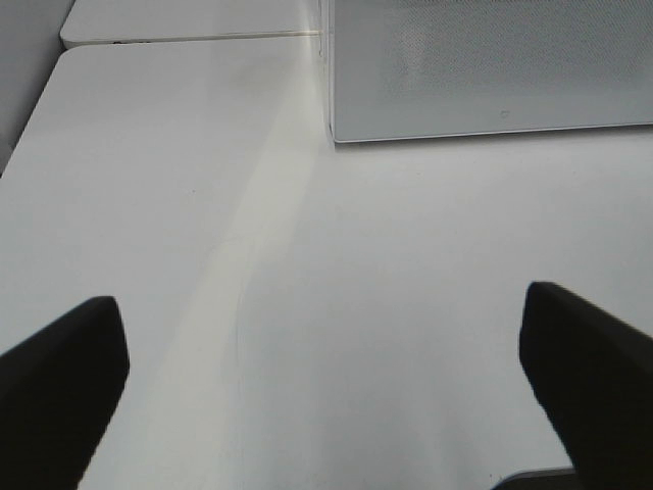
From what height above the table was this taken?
~14.1 in

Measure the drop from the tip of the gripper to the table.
~9.7 in

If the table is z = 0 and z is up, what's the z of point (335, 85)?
~3.3 in

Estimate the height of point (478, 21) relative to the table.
~5.4 in

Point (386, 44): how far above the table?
~4.8 in

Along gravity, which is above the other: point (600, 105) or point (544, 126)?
Point (600, 105)

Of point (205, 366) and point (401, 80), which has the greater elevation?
Point (401, 80)

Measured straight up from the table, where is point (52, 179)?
~0.0 in

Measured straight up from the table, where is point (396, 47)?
~4.6 in

